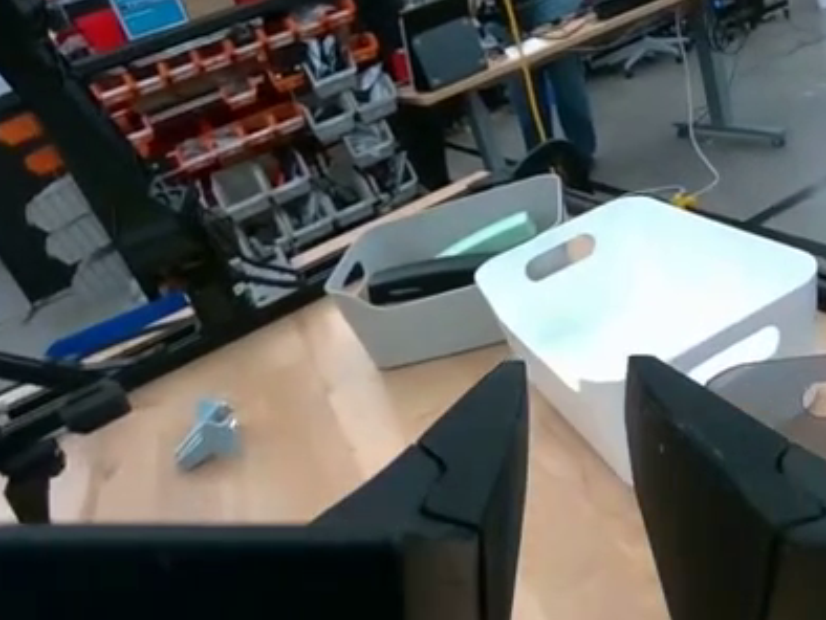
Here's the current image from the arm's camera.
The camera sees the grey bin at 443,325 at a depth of 52.5 centimetres.
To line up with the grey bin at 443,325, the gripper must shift left.
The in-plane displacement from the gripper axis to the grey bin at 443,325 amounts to 6.1 centimetres to the left and 17.0 centimetres down.
